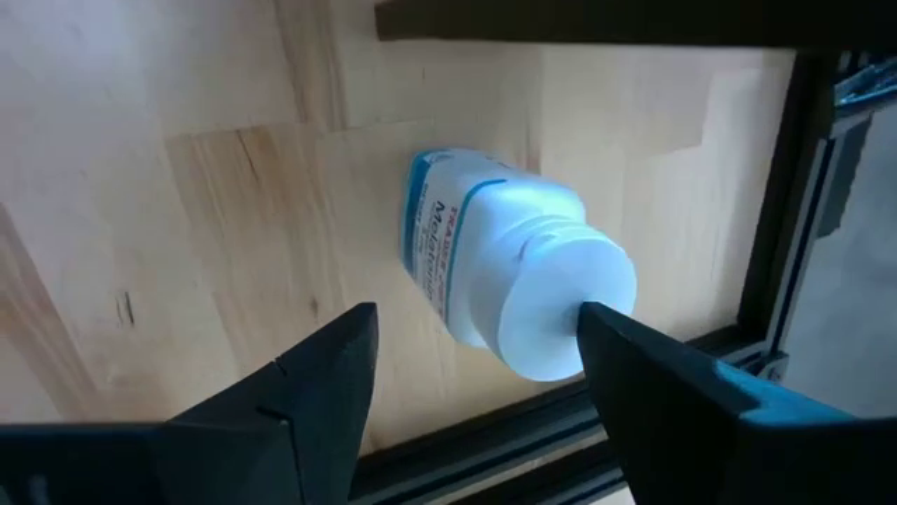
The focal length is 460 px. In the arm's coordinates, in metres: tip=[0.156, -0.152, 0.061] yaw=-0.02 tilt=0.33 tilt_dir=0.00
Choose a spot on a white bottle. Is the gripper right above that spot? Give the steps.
White bottle: pixel (508, 286)
Where the gripper would land: (490, 332)
Offset right in the image: about 0.003 m
Offset up in the image: about 0.012 m
Image right, in the arm's axes = (cos(yaw), sin(yaw)) = (cos(-0.02), sin(-0.02)) = (1.000, -0.020)
Image up, in the arm's axes = (-sin(yaw), cos(yaw)) = (0.020, 1.000)
Move = offset right * image right + offset up * image up = 0.003 * (1.000, -0.020) + 0.012 * (0.020, 1.000) = (0.003, 0.012) m
Goal = tip + move = (0.156, -0.152) + (0.003, 0.012) = (0.159, -0.140) m
Length of the move = sqrt(0.003^2 + 0.012^2) = 0.012 m
Lined up (within 0.02 m)? 0.012 < 0.02, so yes
